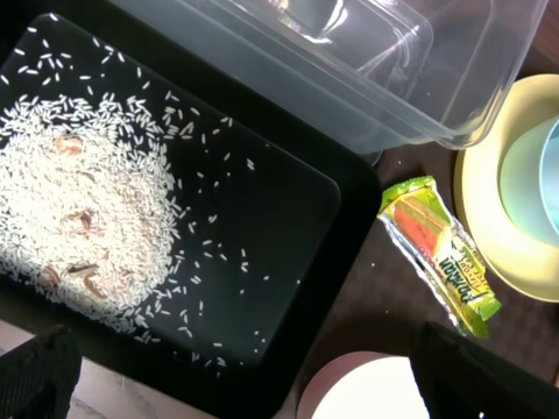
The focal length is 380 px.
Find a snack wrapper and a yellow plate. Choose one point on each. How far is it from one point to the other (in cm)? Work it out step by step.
Snack wrapper: pixel (429, 234), depth ≈ 29.6 cm
Yellow plate: pixel (550, 274), depth ≈ 31.6 cm
Gap across the image ≈ 11.9 cm
Depth gap = 31.6 − 29.6 = 2.0 cm
Total distance = √(gap across the image² + depth gap²) = √(11.9² + 2.0²) = 12.1 cm
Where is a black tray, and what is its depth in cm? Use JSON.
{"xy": [297, 205], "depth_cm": 28.1}
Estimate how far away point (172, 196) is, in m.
0.263
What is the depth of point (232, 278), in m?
0.269
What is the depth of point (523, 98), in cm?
31.5
